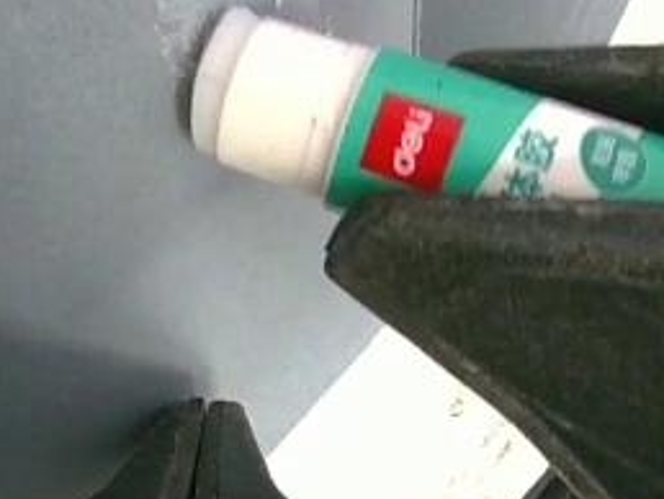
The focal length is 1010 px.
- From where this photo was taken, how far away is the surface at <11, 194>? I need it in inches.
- Depth: 3.9 inches.
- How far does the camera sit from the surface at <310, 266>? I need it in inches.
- Close to 6.3 inches.
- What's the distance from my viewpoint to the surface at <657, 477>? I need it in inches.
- It's roughly 4.4 inches from the lens.
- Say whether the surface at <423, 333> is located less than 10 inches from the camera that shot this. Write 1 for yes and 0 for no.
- 1
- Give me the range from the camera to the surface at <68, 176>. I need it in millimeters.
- Estimated at 104 millimeters.
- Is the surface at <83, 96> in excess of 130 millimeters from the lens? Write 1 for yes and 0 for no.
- 0
